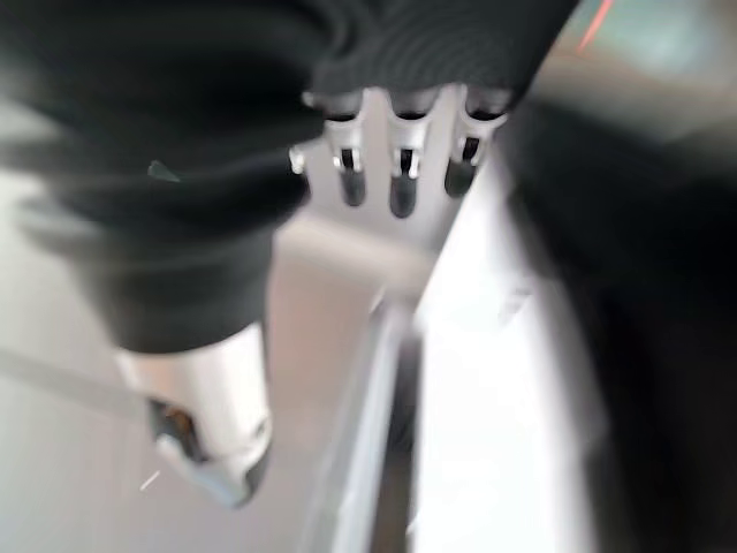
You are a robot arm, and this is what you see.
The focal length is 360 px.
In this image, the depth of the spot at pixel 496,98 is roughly 84 mm.
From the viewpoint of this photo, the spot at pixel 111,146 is 62 mm away.
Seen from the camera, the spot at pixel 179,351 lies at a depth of 137 mm.
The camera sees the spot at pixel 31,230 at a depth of 76 mm.
